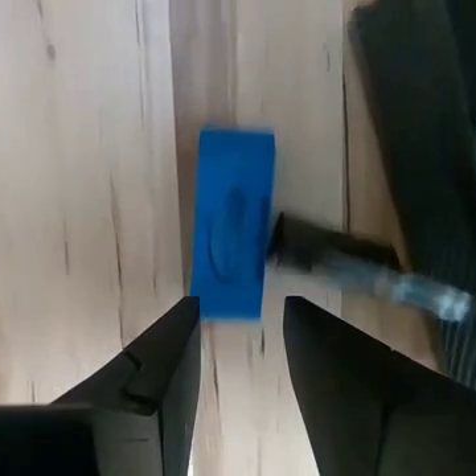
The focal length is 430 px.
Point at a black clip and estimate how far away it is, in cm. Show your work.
Pixel: (307, 243)
Endpoints: (367, 294), (383, 244)
Span in pixels = √((383 − 367)² + (294 − 244)²) = 52 px
Actual span ≈ 1.4 cm
Depth = focal length × actual span ÷ span in pixels = 430 × 1.4 ÷ 52 = 11.6 cm
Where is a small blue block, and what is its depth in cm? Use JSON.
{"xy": [232, 221], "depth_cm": 10.9}
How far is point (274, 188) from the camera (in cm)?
11.3
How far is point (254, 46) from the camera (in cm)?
10.8
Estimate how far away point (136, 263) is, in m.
0.116
